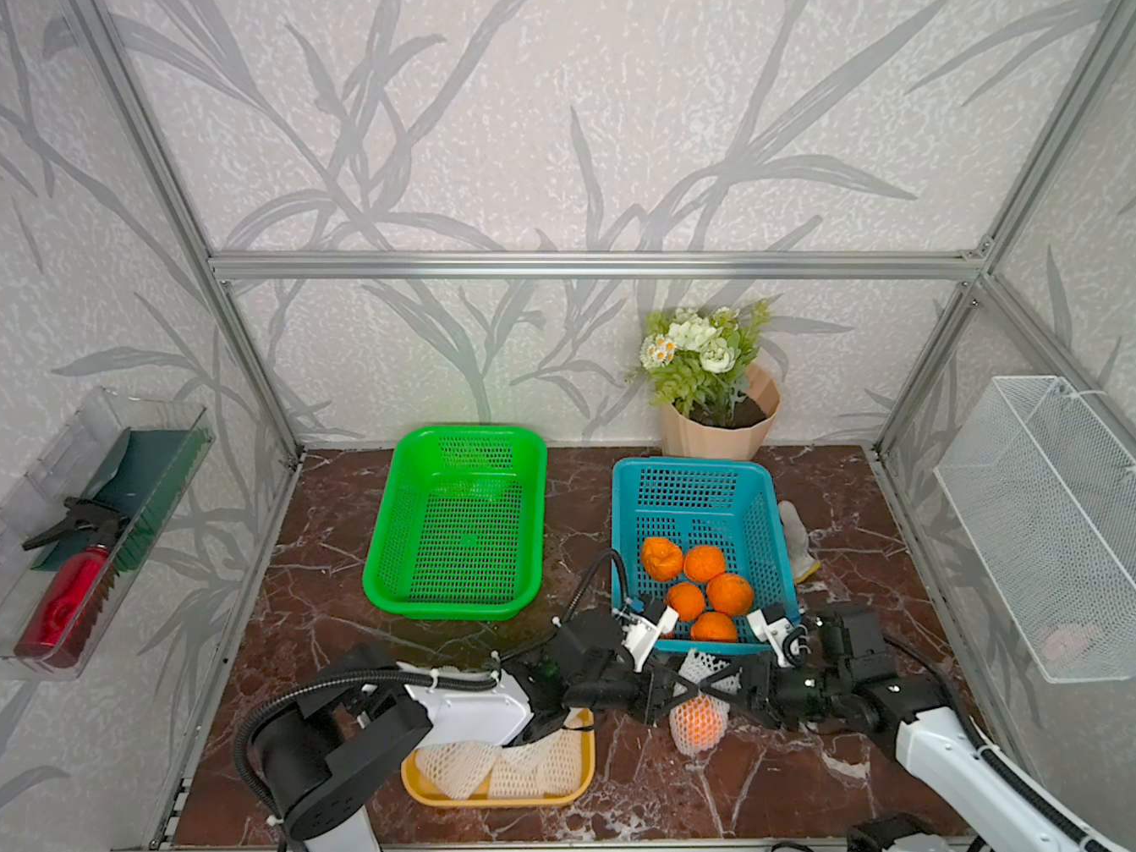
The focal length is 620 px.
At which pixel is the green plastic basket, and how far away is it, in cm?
(457, 527), 109.3 cm
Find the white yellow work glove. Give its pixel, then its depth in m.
(803, 563), 1.047 m
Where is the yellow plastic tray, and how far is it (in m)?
(416, 780), 0.821 m
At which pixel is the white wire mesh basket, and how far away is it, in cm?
(1089, 553), 64.6 cm
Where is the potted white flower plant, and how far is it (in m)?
(704, 382), 0.936 m
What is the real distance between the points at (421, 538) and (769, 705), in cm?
63.1
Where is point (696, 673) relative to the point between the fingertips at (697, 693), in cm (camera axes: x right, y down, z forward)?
-0.2, -2.7, -0.5
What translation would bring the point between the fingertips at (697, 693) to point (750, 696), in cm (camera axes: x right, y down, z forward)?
4.8, -1.7, -6.8
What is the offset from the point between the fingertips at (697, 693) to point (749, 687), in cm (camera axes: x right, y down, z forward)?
4.5, -2.9, -7.0
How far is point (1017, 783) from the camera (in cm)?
49.9
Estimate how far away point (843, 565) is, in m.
1.061
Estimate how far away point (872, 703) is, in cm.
61.1
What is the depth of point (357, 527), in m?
1.122
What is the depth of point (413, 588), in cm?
102.4
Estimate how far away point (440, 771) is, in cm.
78.3
